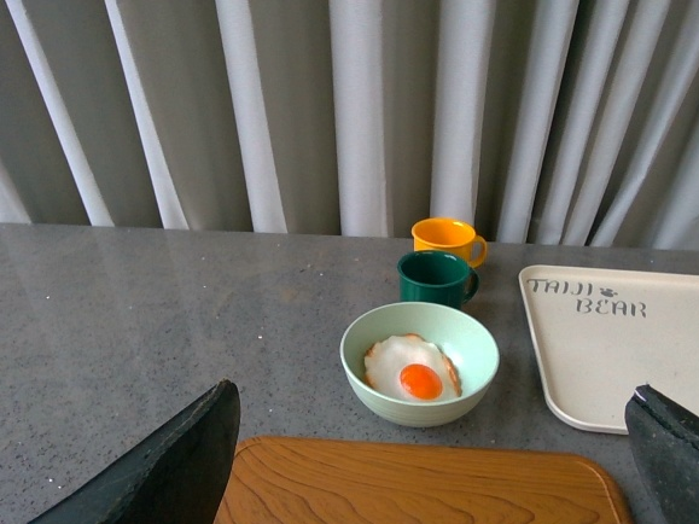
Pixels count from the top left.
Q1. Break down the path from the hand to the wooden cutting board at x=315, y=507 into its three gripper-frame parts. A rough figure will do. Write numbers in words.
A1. left by five centimetres; down by twenty-one centimetres; forward by thirteen centimetres

